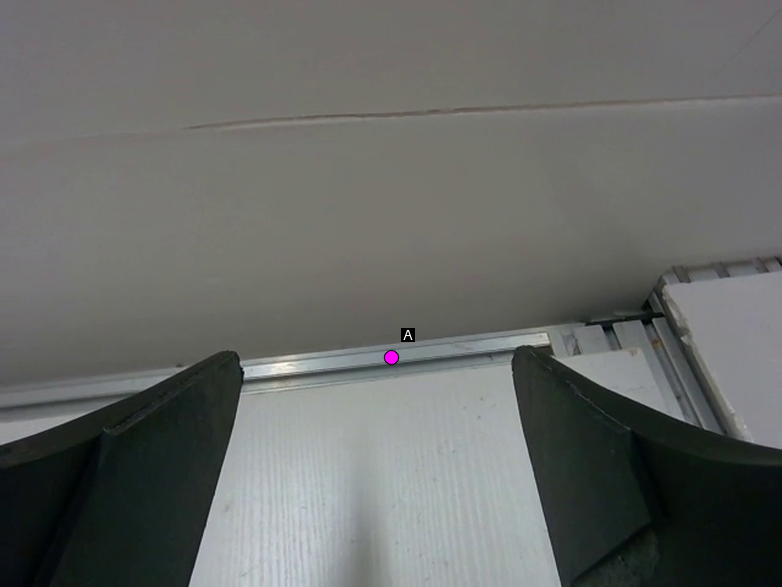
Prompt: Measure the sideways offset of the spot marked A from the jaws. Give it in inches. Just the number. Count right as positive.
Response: 0.2

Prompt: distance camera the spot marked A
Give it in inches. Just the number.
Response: 13.0

